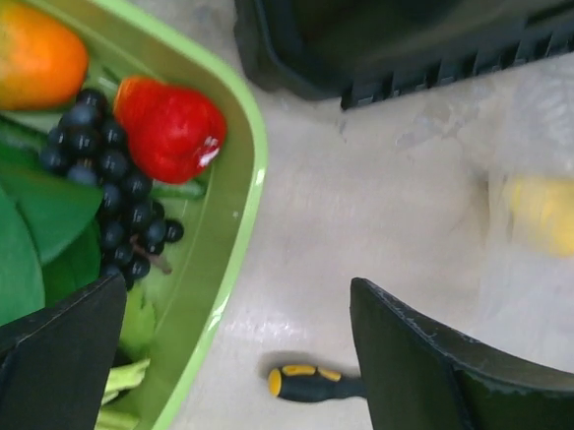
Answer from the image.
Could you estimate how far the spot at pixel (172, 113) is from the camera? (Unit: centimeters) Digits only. 23
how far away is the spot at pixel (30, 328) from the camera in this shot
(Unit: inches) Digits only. 4
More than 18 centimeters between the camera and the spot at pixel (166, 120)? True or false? true
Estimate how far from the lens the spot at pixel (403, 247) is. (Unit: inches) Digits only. 15
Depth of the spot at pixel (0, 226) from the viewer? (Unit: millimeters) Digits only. 171
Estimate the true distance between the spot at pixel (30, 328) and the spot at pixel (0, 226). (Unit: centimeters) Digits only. 11
